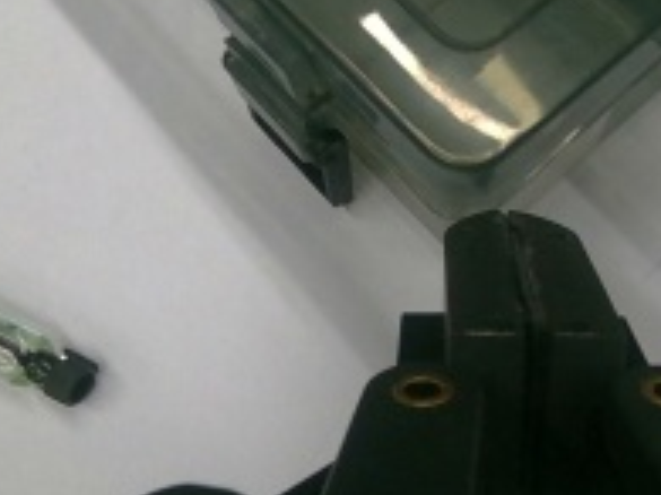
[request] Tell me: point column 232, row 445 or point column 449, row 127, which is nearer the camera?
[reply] Point column 449, row 127.
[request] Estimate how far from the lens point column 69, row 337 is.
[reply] 15.0 cm.
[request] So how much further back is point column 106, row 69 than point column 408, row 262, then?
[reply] 2.5 cm.
